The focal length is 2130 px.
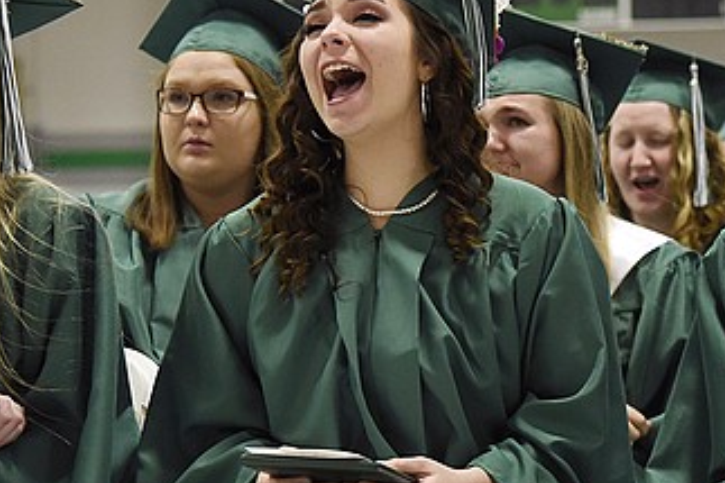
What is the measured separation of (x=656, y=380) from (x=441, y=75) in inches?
48.7

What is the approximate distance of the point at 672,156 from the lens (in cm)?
598

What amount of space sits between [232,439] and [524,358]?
543 millimetres

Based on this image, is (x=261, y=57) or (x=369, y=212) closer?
(x=369, y=212)

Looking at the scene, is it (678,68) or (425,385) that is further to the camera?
(678,68)

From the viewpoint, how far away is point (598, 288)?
3.87 metres

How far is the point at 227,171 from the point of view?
524 centimetres

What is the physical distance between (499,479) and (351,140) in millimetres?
732

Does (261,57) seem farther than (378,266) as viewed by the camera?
Yes

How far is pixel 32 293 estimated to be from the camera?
395 centimetres

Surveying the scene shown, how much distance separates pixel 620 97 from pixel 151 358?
4.62 ft

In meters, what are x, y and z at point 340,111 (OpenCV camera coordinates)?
(-0.04, -0.24, 3.90)

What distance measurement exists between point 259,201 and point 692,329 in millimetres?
851

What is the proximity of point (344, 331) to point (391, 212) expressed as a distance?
0.85ft

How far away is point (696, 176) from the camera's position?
5620 millimetres

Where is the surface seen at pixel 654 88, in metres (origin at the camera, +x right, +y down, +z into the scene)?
(0.83, -0.43, 6.02)

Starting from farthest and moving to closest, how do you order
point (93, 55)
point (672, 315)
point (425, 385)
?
point (93, 55) > point (672, 315) > point (425, 385)

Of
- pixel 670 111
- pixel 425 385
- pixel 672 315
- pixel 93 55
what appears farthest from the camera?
pixel 93 55

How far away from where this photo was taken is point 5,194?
4042 millimetres

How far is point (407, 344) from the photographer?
3.77 metres

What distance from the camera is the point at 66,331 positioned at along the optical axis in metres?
3.94

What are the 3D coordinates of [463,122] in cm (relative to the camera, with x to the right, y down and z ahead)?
(19, -22, 399)

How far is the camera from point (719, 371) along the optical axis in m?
3.90
